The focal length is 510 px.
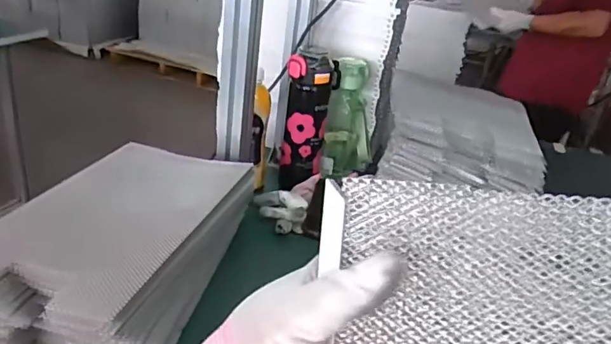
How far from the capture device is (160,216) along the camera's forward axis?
2.200 feet

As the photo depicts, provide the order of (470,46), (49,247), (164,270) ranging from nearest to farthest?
1. (164,270)
2. (49,247)
3. (470,46)

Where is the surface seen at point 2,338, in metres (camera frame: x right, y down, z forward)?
(-0.308, 0.170, 0.518)

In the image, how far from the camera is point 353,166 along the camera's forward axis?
100.1cm

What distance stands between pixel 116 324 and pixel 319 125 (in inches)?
20.30

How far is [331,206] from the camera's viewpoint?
0.851ft

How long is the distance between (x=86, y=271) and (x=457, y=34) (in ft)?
7.914

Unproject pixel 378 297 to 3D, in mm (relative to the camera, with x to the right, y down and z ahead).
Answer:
(32, 54, 219)

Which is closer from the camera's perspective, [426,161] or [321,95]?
[426,161]

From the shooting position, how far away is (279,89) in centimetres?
98.8

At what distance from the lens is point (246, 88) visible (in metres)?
0.741

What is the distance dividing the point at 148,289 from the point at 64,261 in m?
0.160

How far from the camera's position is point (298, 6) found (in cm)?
91.3

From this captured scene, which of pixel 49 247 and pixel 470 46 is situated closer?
pixel 49 247

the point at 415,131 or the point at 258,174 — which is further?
the point at 258,174

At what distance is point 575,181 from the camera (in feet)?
5.059

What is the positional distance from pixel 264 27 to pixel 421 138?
1.341ft

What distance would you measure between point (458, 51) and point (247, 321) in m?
2.636

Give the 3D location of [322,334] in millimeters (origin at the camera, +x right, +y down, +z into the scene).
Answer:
(7, 71, 223)

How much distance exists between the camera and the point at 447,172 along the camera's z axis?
2.336ft

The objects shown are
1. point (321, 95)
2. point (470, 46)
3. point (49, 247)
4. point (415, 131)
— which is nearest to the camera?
point (49, 247)

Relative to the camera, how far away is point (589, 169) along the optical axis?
4.986 ft

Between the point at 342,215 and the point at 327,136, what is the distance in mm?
724
